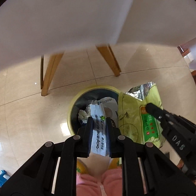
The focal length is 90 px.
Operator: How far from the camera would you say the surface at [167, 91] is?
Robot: 68.4 cm.
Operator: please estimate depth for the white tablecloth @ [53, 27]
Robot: About 4.9 cm.
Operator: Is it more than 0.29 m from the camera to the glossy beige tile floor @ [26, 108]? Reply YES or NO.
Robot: YES
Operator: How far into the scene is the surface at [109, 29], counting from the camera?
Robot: Roughly 6.7 cm from the viewpoint.
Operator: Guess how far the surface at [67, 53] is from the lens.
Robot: Around 64.9 cm.
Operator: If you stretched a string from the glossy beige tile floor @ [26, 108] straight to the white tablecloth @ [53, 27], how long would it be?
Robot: Around 67.5 cm, point to point.
